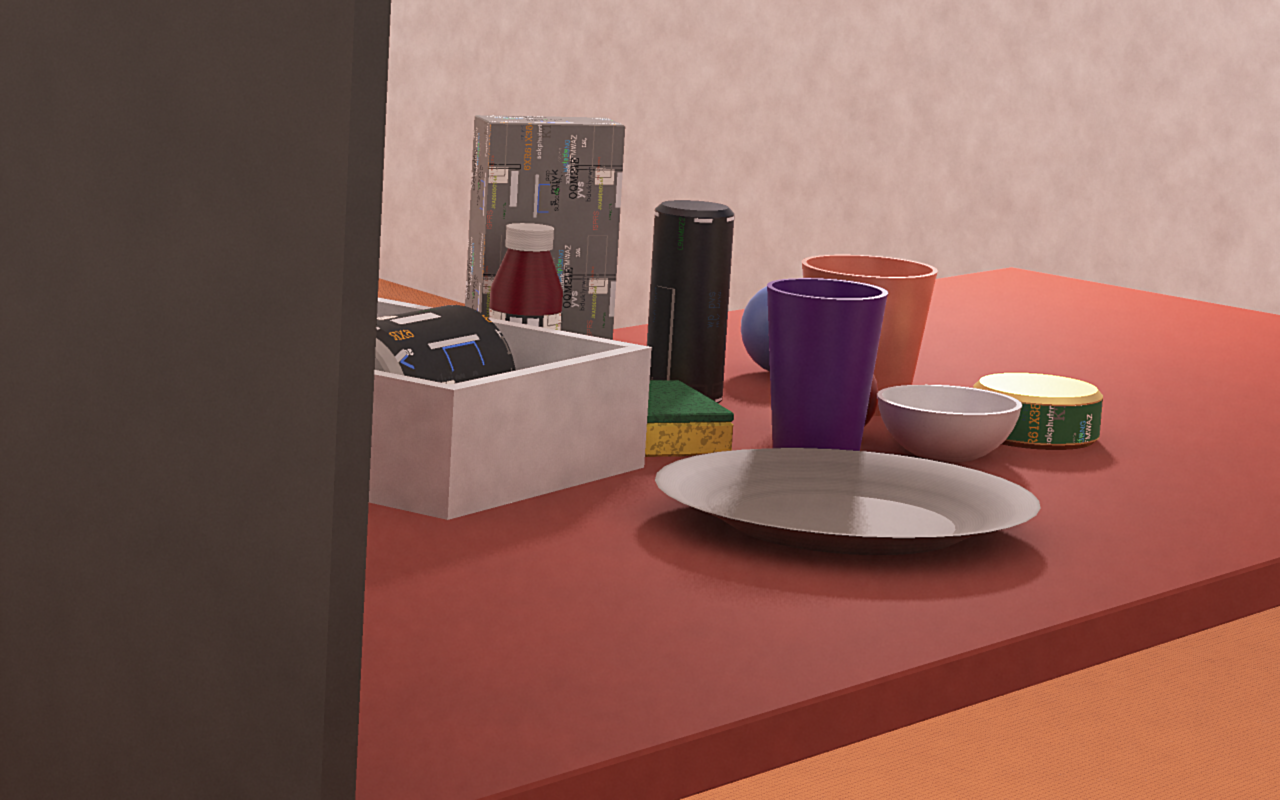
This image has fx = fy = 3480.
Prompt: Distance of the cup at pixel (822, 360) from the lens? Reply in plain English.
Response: The cup at pixel (822, 360) sits about 2.12 m away.

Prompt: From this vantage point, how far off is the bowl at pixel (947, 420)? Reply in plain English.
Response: That's 2.17 m.

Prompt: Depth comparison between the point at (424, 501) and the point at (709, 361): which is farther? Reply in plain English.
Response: Farther: the point at (709, 361)

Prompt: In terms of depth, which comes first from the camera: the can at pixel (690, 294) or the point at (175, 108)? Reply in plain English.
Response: Pretty sure it's the point at (175, 108).

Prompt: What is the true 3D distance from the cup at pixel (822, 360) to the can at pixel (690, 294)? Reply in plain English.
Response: approx 0.19 m

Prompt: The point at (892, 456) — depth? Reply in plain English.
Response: Its depth is about 2.10 m.

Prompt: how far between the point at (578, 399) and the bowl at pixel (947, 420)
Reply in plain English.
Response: About 0.25 m, straight-line.

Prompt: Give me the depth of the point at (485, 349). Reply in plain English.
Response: Close to 2.10 m.

